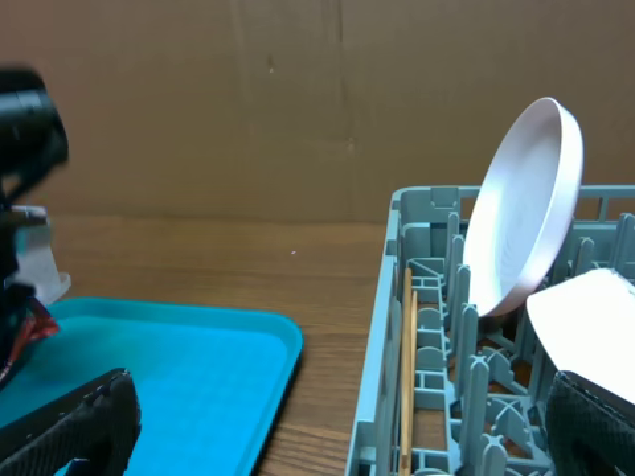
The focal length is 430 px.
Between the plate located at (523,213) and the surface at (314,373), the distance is 22.4 cm.
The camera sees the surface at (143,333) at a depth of 43.3 cm.
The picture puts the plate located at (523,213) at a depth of 35.8 cm.
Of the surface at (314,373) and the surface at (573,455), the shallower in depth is the surface at (573,455).
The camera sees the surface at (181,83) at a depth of 62.5 cm.
